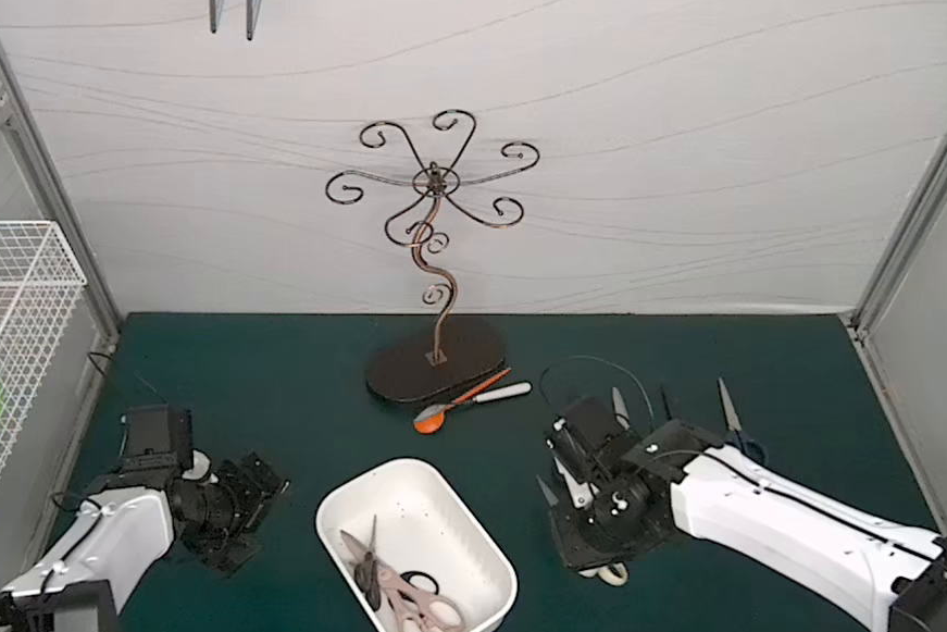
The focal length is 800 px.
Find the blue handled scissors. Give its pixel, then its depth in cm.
(733, 420), 111.5 cm
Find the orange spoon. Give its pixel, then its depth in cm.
(428, 420), 110.8 cm
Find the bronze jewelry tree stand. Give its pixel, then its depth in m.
(447, 361), 1.165 m
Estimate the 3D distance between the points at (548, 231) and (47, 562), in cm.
84.3
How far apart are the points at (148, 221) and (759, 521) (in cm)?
91.9
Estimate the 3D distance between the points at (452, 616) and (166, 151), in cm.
69.7
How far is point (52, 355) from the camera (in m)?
0.759
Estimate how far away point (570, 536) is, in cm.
79.1
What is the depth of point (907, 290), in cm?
119.3
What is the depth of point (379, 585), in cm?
94.1
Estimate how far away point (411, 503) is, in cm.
102.5
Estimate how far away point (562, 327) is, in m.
1.230
